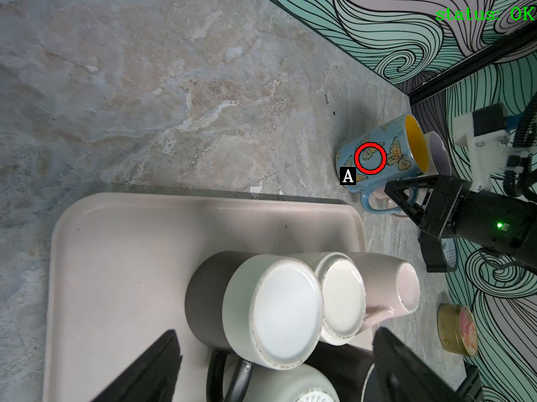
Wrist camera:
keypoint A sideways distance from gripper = Right 14.4 centimeters.
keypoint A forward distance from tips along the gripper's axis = 26.9 centimeters.
